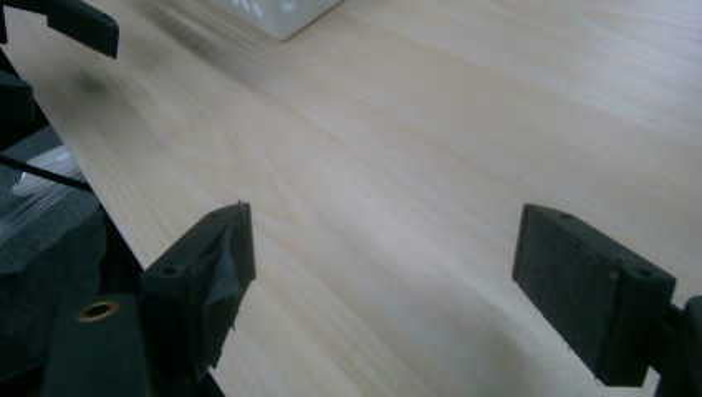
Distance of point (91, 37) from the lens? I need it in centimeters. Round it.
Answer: I'd estimate 22 cm.
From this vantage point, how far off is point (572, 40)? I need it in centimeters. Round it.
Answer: Approximately 18 cm.
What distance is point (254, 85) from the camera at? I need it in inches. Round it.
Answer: It's about 9 in away.
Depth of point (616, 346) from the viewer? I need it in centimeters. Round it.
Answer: It's about 7 cm away.
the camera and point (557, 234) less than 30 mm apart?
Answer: Nope
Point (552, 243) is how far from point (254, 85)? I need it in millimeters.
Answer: About 194 mm.
